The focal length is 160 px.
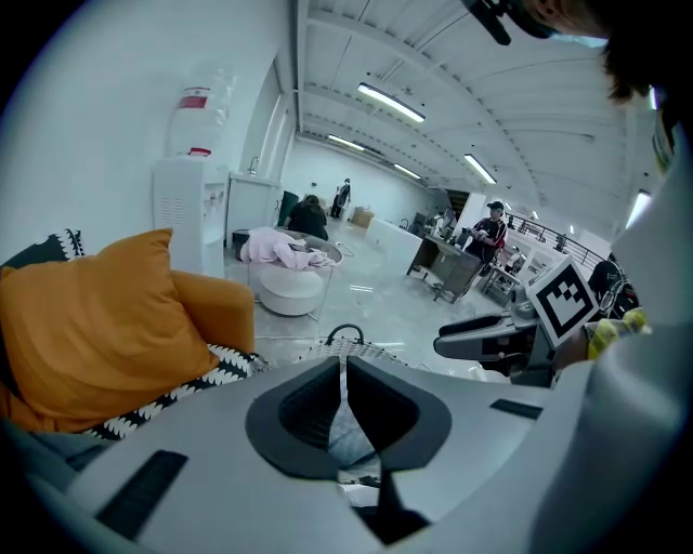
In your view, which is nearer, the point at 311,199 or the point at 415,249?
the point at 311,199

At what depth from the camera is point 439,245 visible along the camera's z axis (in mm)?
2054

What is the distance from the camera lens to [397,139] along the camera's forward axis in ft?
10.797

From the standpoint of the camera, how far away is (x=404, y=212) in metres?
5.317

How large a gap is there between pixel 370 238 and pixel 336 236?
3.377 feet

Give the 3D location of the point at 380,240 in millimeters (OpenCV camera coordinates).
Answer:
(896, -839, 3569)

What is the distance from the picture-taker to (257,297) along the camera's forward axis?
1062 millimetres

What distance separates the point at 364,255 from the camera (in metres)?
2.741

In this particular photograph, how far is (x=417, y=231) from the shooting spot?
16.424ft

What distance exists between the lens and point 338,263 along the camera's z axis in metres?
0.910

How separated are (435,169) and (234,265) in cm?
569.6

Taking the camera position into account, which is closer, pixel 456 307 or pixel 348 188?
pixel 456 307

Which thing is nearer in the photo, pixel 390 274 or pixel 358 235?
pixel 390 274

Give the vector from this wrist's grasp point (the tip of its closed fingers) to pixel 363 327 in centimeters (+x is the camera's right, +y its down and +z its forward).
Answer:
(15.9, 31.4, 106.5)

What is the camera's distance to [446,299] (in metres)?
2.203

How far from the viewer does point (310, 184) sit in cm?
485.5

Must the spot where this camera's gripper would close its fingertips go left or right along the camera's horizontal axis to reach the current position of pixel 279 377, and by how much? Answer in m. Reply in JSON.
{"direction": "left", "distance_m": 0.039}

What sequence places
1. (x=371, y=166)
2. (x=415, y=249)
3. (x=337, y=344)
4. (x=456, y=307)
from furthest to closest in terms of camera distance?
(x=371, y=166) > (x=415, y=249) > (x=456, y=307) > (x=337, y=344)

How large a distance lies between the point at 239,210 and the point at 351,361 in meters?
1.782

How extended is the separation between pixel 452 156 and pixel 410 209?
2.384 m

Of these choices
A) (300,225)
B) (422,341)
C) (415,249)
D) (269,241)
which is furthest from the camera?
(415,249)

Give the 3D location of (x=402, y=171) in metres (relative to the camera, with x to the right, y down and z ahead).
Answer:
(2.084, -3.618, 4.776)

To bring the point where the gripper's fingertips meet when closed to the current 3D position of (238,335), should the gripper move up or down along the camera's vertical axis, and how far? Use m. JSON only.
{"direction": "down", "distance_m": 0.098}

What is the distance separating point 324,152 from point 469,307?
563.6 cm

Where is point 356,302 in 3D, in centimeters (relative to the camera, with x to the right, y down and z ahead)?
(14.3, 22.0, 144.6)

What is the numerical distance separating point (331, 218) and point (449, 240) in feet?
12.853

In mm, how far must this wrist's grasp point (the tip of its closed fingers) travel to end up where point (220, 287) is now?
366
